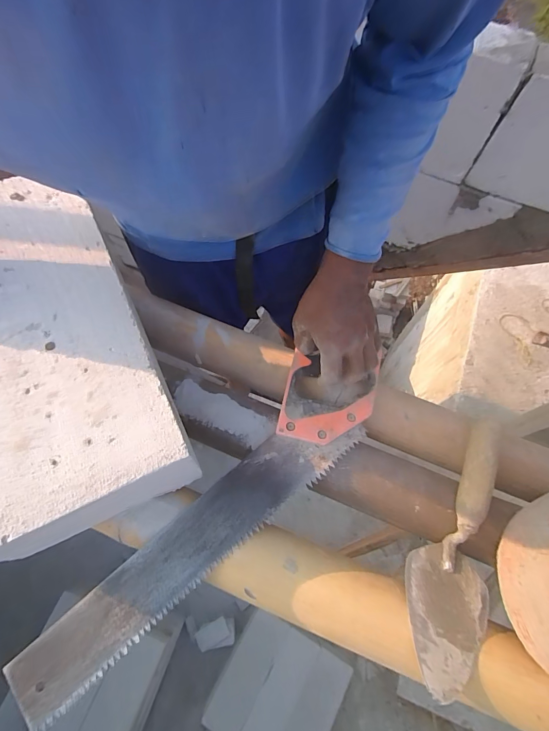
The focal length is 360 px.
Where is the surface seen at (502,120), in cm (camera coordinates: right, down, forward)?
(37.0, -39.9, 58.5)

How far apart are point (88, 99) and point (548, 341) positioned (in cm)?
131.7

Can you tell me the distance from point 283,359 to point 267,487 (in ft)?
0.556

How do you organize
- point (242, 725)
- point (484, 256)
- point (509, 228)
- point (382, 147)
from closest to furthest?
1. point (382, 147)
2. point (509, 228)
3. point (484, 256)
4. point (242, 725)

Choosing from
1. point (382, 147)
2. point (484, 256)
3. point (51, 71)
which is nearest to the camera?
point (51, 71)

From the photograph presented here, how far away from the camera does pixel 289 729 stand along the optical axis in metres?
1.869

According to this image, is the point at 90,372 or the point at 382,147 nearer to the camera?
the point at 382,147

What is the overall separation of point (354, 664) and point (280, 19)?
2699 millimetres

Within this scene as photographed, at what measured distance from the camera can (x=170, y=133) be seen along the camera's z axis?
0.204m

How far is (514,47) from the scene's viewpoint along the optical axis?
20.74 inches

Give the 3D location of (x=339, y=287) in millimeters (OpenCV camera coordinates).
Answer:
(65, -79, 363)

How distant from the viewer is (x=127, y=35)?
15.4 centimetres

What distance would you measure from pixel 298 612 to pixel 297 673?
216.6 cm

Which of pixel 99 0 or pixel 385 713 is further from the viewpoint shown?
pixel 385 713

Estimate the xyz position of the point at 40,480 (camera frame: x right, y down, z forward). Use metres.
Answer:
(-0.207, 0.101, 0.318)

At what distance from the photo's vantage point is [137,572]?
14.94 inches

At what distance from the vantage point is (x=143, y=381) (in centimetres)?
36.5

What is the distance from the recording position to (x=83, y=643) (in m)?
0.359

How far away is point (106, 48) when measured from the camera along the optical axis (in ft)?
0.521

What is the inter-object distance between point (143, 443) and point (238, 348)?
0.201m

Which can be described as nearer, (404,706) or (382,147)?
(382,147)

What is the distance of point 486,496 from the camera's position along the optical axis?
0.399 metres

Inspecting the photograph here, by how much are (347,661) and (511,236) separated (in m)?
2.305
